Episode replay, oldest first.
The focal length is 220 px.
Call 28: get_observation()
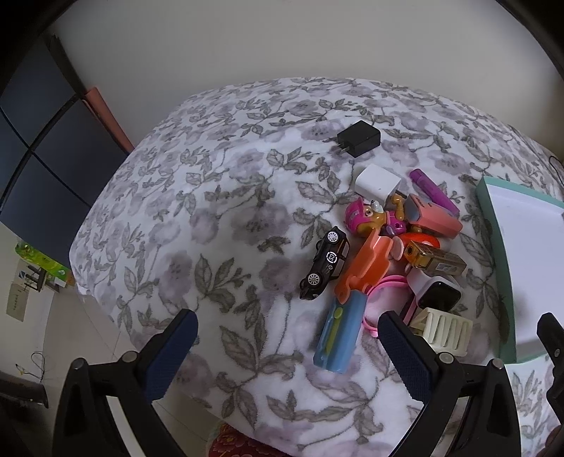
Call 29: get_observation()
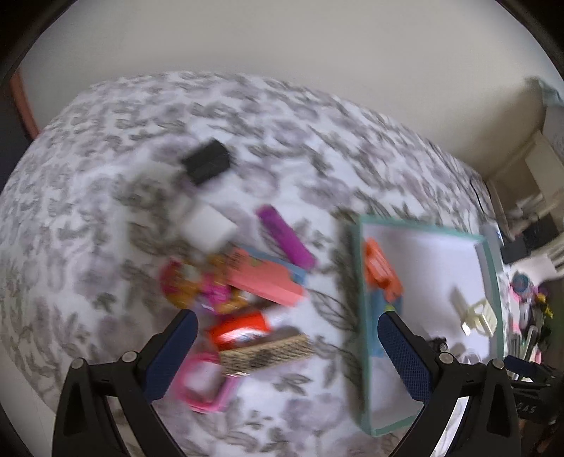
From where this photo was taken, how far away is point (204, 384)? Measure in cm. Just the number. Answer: 15.7
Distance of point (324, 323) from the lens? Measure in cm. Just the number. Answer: 19.9
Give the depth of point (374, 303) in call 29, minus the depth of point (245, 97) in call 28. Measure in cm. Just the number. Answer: -25.8
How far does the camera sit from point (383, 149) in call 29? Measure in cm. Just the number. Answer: 32.1
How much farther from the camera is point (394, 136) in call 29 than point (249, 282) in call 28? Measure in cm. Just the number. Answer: 12.5
